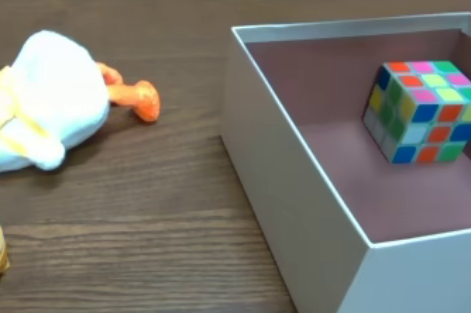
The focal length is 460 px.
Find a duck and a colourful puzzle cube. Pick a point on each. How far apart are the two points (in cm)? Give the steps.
Duck: at (35, 113), depth ≈ 30.2 cm
Colourful puzzle cube: at (427, 105), depth ≈ 31.6 cm
Gap across the image ≈ 26.7 cm
Depth gap = 31.6 - 30.2 = 1.4 cm
Total distance = √(gap across the image² + depth gap²) = √(26.7² + 1.4²) = 26.7 cm
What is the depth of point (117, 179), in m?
0.330
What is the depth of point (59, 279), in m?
0.267
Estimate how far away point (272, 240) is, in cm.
28.3
